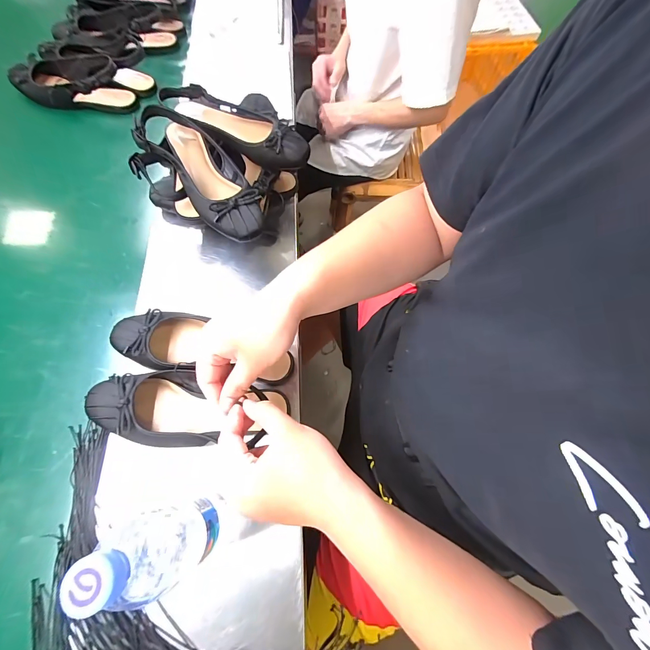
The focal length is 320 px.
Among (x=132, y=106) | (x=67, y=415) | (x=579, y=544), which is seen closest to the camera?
(x=579, y=544)

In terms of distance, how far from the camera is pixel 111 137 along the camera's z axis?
2.450ft

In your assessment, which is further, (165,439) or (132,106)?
(132,106)

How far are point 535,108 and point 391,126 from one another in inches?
24.89

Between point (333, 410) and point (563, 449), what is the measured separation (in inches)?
41.76

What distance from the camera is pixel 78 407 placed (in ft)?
1.466

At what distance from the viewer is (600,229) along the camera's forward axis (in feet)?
0.560

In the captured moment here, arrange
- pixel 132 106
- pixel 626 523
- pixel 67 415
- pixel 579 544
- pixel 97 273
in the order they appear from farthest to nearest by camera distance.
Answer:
pixel 132 106 > pixel 97 273 > pixel 67 415 > pixel 579 544 > pixel 626 523

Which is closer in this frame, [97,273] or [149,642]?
[149,642]

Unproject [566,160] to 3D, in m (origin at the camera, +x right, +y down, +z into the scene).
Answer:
(0.148, -0.101, 0.196)

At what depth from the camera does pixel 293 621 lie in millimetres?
351

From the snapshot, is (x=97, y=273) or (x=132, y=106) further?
(x=132, y=106)

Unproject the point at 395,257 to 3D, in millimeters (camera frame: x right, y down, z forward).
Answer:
(83, -79, 376)

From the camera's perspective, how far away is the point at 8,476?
0.416m

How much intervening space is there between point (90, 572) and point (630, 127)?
39.7 cm

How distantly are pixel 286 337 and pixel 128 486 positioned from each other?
0.277 m

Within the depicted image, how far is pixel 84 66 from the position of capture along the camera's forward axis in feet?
2.369

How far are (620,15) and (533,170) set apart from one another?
85 millimetres

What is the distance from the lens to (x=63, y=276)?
1.768 feet

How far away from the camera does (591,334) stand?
17.3 cm

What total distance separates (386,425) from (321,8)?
189.0 centimetres

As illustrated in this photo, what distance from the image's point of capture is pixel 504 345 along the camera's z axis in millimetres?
234

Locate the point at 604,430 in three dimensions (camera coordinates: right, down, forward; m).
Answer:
(0.145, 0.055, 0.167)
